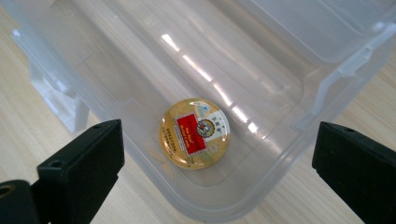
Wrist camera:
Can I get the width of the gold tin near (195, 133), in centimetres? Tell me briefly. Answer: The physical width of the gold tin near (195, 133) comes out to 6.8 centimetres.
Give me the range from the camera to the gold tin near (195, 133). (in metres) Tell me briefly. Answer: The gold tin near (195, 133) is at a depth of 0.197 metres.
